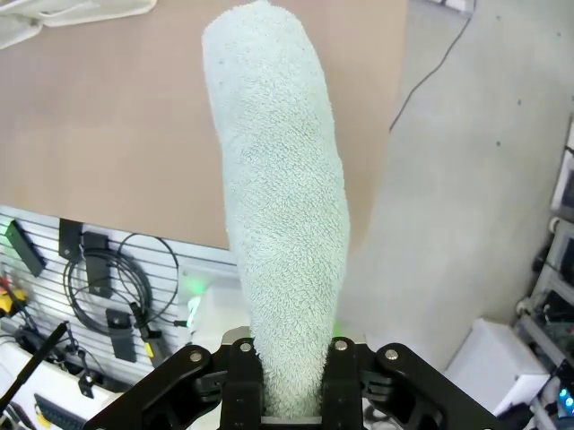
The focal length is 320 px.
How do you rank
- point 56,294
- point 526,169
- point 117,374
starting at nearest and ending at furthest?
point 56,294 → point 117,374 → point 526,169

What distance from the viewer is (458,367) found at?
5.089 ft

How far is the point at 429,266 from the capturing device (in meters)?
1.451

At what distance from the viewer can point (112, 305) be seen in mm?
665

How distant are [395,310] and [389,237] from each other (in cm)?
39.7

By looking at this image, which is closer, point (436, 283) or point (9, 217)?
point (9, 217)

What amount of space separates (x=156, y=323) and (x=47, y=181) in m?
0.384

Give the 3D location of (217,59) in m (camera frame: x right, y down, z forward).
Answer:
(-0.036, -0.083, 0.150)

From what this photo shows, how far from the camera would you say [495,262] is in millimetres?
1434

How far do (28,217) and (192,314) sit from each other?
48.5 centimetres

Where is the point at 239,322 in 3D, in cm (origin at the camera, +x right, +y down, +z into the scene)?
(-8.0, 16.9, 52.5)

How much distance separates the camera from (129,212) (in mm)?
440

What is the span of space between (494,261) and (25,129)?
6.081 ft

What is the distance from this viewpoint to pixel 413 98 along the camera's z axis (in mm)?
1222

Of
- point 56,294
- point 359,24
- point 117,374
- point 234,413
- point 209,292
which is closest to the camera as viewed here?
point 234,413

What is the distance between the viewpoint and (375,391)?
0.096 m

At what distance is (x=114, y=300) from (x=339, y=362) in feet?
2.340

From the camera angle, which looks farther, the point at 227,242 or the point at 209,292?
the point at 209,292

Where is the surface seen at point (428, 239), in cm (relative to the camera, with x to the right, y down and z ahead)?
(64.8, 8.1, 141.0)

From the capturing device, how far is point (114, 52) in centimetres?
36.7

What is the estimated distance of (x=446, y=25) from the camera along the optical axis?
1.112 m

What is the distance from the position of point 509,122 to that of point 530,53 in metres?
0.399

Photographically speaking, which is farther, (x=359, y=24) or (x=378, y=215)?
(x=378, y=215)
